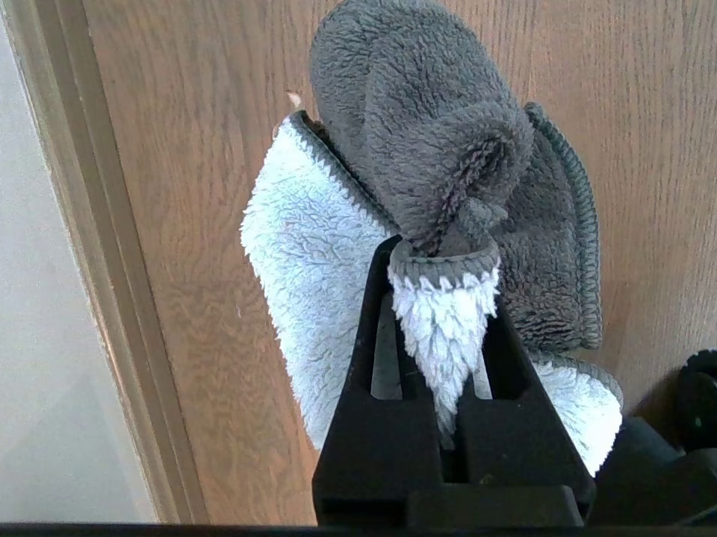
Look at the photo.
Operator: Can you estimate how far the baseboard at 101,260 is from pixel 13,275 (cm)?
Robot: They're about 8.0cm apart.
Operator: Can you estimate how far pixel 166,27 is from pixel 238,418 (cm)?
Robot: They're about 41.1cm apart.
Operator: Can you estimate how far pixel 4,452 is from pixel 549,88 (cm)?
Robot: They're about 50.7cm apart.
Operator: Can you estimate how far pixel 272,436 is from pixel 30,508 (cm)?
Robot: They're about 25.5cm apart.
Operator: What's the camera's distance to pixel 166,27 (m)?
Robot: Roughly 0.411m from the viewpoint.
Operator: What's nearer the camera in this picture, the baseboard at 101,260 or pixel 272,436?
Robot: The baseboard at 101,260 is nearer the lens.
